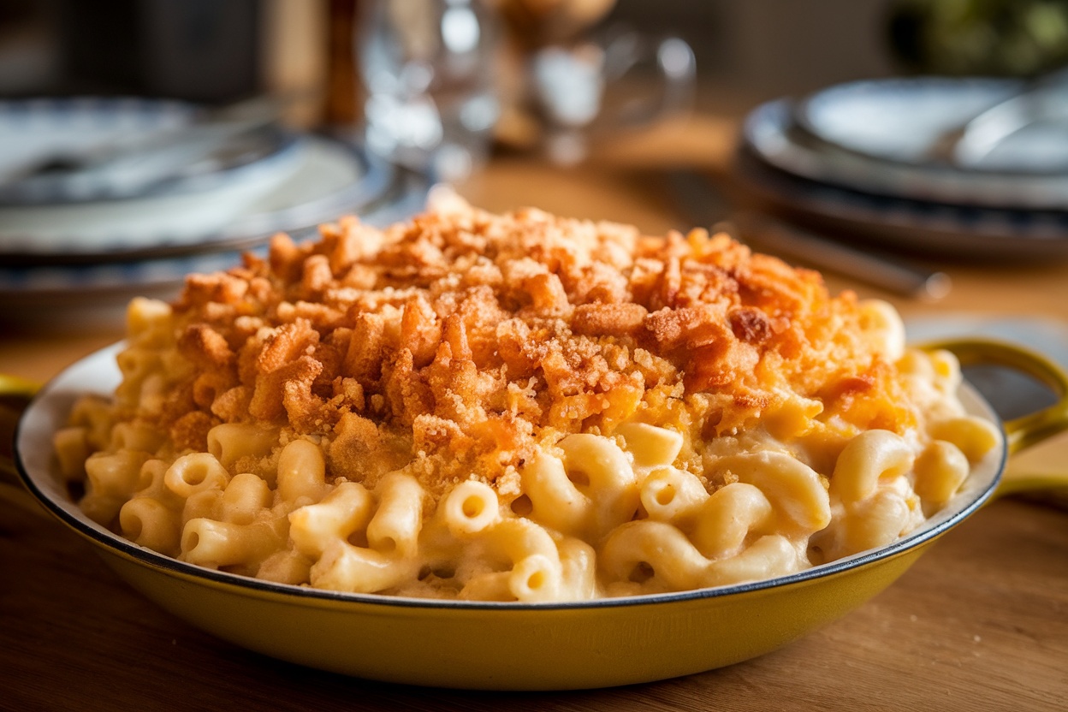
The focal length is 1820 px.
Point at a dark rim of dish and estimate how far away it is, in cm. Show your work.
Position in the image: (395, 600)
Endpoints: (29, 488), (964, 518)
Size in the image = sqrt((964 - 29)^2 + (518 - 488)^2) = 935 px
Actual size: about 20.9 cm
Distance = focal length * actual size / size in the image = 1820 * 20.9 / 935 = 40.7 cm
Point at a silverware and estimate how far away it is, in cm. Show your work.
Position in the image: (800, 242)
Endpoints: (670, 191), (947, 293)
Size in the image = sqrt((947 - 670)^2 + (293 - 191)^2) = 295 px
Actual size: about 12.8 cm
Distance = focal length * actual size / size in the image = 1820 * 12.8 / 295 = 79.0 cm
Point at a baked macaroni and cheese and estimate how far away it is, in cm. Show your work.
Position in the image: (517, 415)
Endpoints: (74, 415), (998, 435)
Size in the image = sqrt((998 - 74)^2 + (435 - 415)^2) = 924 px
Actual size: about 22.6 cm
Distance = focal length * actual size / size in the image = 1820 * 22.6 / 924 = 44.5 cm
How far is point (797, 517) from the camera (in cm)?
42.8
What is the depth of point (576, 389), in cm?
43.4
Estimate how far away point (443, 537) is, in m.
0.421
